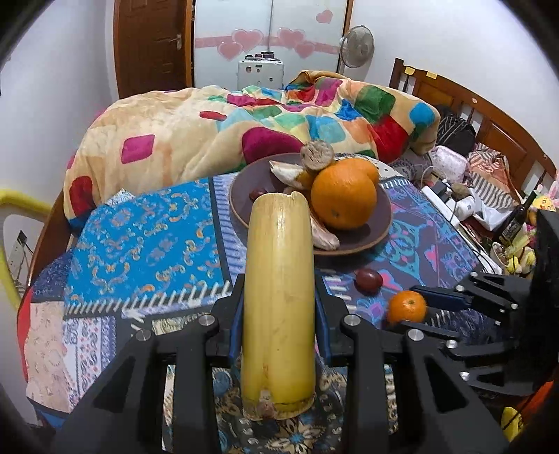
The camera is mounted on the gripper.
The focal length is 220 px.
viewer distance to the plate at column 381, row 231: 8.3 in.
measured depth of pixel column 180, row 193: 10.5 in.
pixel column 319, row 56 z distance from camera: 64.0 in.
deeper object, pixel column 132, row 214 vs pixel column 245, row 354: Pixel column 132, row 214.
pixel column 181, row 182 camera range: 16.4 in.
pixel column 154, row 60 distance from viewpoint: 59.5 in.
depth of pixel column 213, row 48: 52.3 in.
